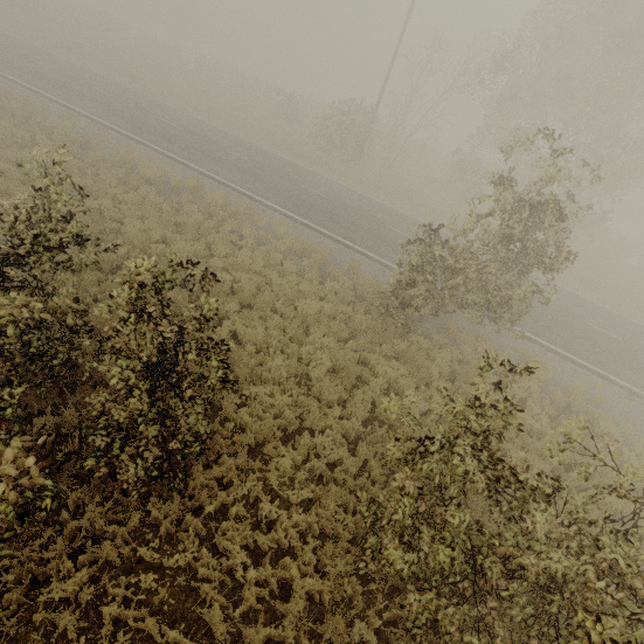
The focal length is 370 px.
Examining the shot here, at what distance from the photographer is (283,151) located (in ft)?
82.2

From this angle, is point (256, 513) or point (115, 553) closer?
point (115, 553)

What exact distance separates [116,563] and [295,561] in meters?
2.78

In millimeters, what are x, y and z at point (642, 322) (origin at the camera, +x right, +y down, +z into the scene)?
(16495, 50, 19659)

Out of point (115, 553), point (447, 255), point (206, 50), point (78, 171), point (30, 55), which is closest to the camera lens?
point (115, 553)

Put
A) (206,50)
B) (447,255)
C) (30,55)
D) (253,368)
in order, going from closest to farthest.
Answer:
1. (253,368)
2. (447,255)
3. (30,55)
4. (206,50)

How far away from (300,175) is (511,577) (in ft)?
67.5

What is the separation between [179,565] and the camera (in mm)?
5633

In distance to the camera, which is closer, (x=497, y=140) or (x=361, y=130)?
(x=497, y=140)

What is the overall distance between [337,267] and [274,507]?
10042mm

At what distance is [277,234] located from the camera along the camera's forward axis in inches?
591

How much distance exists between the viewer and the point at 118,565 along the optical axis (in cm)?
523

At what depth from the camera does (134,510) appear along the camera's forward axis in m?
6.07

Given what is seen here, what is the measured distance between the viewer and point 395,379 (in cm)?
1033

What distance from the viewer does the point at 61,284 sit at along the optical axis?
9261mm

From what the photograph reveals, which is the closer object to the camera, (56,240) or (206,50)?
(56,240)

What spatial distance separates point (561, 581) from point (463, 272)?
27.2 feet

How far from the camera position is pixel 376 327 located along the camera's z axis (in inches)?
477

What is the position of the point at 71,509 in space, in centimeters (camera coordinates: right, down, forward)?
(-397, 297, 569)

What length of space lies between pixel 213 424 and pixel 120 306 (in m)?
3.73
